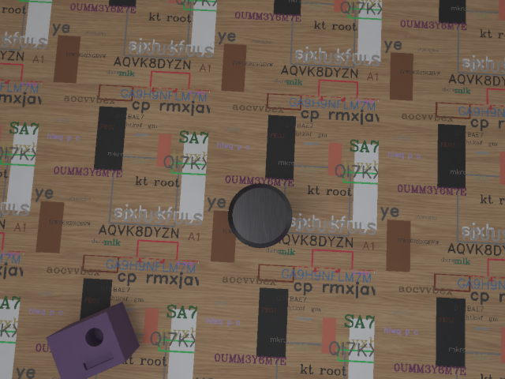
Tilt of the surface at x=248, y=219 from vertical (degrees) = 90
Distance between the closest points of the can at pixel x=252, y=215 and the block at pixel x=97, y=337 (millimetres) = 157
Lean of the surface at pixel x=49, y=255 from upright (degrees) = 90
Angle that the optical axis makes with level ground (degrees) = 85
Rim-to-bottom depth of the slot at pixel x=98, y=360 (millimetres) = 4
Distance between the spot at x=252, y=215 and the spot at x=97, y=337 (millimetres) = 236
